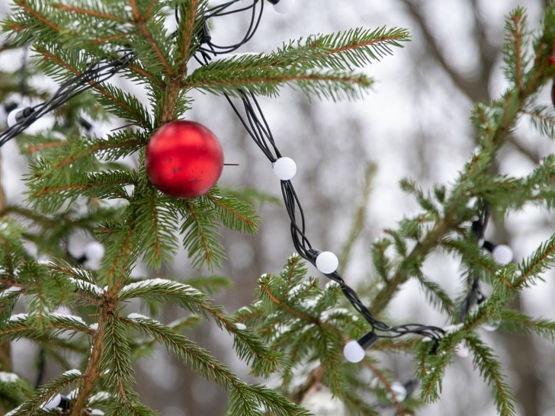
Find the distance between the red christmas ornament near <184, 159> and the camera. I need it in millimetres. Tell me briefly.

Maybe 643 mm.

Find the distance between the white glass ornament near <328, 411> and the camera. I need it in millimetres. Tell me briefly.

Maybe 986 mm.

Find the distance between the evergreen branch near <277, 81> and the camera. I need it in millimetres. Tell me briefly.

Maybe 661 mm.

